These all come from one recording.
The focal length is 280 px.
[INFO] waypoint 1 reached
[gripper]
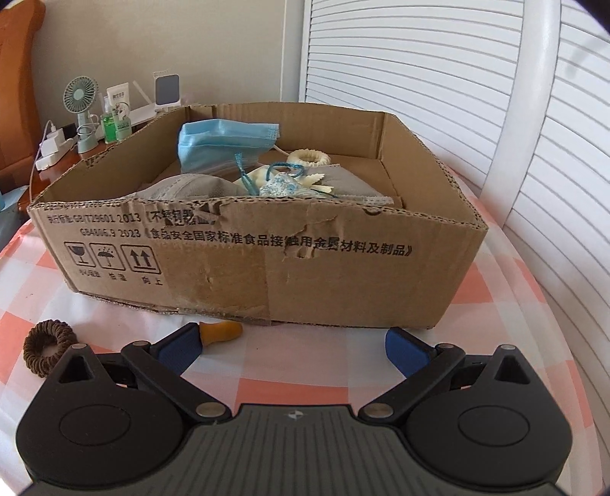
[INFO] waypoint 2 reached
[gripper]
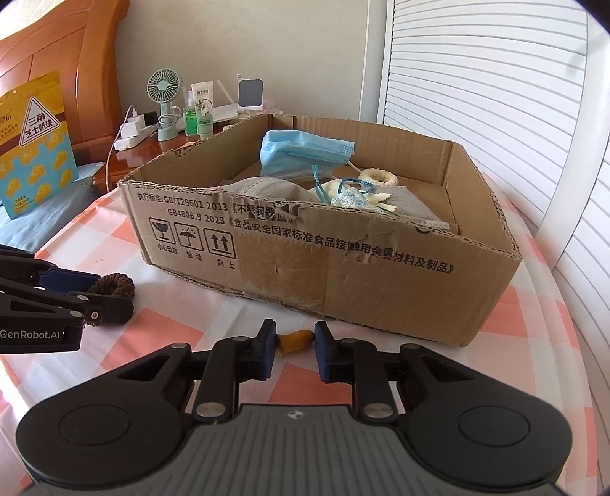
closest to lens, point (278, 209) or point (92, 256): Point (278, 209).
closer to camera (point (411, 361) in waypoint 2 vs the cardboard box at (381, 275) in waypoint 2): Point (411, 361) in waypoint 2.
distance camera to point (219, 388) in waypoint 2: 6.6 cm.
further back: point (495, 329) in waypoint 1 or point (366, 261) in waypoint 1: Point (495, 329) in waypoint 1.
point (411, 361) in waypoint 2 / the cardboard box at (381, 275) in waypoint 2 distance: 6.5 cm.
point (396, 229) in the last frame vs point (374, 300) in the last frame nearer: Point (396, 229) in the last frame.
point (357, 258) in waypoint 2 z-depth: 13.9 cm.
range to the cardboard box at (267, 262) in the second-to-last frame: 12.5 cm.
